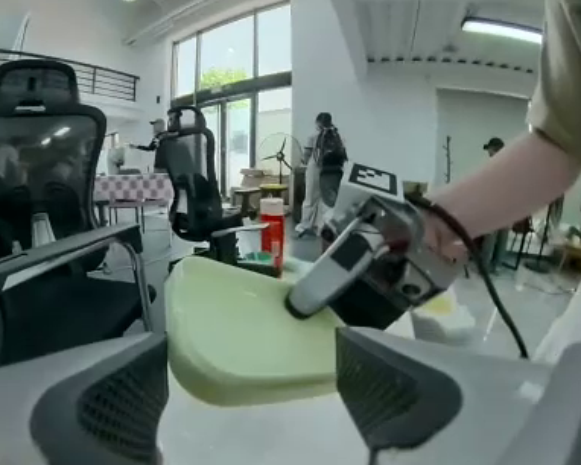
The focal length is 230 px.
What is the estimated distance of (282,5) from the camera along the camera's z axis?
3355mm

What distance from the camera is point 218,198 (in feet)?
4.329

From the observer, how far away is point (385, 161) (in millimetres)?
3502

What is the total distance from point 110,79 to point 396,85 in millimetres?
6212

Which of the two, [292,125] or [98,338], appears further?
[292,125]

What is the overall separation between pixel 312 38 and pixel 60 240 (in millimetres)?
4533

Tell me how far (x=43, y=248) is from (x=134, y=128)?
6.635 metres

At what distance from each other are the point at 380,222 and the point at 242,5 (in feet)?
18.484

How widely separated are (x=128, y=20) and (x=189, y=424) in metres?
7.653

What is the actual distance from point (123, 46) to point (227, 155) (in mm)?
4242

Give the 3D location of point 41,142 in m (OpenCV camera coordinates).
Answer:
(-0.758, -0.276, 0.423)

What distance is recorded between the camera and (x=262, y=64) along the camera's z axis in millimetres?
3894

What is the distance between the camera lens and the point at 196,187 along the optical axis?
50.48 inches

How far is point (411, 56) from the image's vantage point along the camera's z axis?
2754mm

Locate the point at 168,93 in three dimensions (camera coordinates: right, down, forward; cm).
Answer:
(-295.0, -350.2, 457.1)

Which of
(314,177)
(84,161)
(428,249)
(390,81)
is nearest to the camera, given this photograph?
(428,249)

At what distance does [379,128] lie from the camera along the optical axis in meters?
3.383

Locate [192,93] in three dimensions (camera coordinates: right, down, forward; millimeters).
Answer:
(-2255, -3363, 4570)

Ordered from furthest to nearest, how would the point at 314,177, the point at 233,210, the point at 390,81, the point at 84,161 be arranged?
the point at 390,81 → the point at 314,177 → the point at 233,210 → the point at 84,161

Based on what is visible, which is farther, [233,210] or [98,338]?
[233,210]

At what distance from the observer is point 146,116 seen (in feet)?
15.619

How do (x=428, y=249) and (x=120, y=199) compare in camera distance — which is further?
(x=120, y=199)

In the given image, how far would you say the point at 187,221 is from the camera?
1.319 metres
